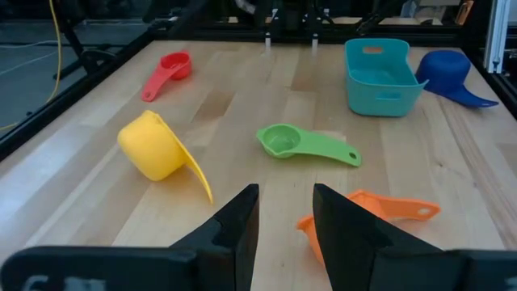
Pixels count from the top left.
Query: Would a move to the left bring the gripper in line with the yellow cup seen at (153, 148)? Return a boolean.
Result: true
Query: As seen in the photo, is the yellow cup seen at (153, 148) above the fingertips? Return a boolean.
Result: true
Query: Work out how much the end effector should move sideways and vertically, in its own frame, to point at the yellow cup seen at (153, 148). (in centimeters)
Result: left: 12.7 cm / down: 4.1 cm
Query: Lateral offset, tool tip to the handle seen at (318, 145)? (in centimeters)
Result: right: 6.2 cm
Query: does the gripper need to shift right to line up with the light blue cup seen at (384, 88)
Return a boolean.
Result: true
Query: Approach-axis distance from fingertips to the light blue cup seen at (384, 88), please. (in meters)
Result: 0.269 m
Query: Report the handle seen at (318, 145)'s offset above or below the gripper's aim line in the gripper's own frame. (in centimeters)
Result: down: 5.4 cm
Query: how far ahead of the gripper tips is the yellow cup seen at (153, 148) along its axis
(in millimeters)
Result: 169 mm
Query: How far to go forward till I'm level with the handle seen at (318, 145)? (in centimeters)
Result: 21.6 cm
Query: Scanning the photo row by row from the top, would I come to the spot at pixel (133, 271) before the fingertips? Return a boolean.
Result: false
